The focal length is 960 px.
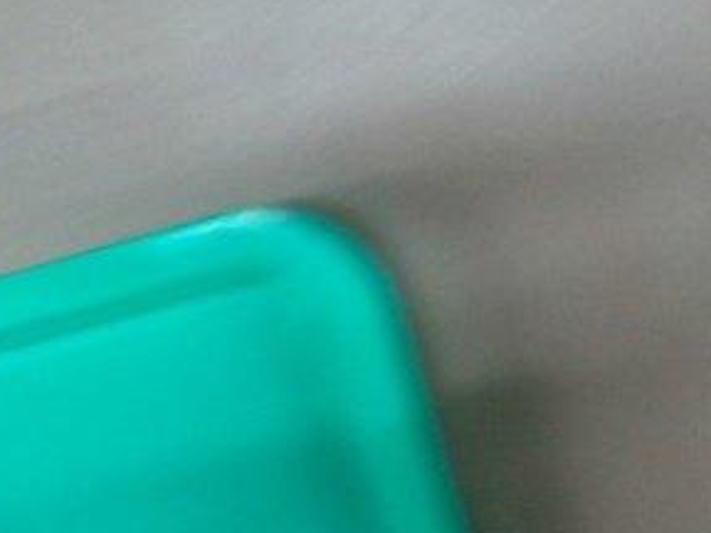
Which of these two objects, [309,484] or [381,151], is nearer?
[381,151]

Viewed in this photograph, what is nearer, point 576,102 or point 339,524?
point 576,102

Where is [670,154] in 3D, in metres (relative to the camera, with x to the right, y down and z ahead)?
(0.088, -0.031, 0.271)

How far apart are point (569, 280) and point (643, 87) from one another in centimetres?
5.6

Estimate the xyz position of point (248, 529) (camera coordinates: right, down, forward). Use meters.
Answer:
(-0.035, 0.085, 0.302)

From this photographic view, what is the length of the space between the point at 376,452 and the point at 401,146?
3.41 inches

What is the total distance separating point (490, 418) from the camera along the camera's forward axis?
28.9 centimetres

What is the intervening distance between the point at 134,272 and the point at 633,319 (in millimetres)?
143

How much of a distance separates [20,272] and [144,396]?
55 millimetres

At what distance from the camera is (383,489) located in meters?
0.268

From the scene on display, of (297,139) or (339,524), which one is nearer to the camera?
(297,139)

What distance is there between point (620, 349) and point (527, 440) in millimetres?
40

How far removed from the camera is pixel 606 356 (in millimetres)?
283

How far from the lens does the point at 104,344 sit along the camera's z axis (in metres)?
0.294

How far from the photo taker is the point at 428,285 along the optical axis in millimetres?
283

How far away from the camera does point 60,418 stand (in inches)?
11.81

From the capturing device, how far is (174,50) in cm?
27.7

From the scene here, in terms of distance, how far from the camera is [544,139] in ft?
0.896

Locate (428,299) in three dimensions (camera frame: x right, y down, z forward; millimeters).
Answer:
(22, 10, 284)

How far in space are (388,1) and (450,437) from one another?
12.7 centimetres

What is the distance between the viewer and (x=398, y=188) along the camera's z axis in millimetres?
279
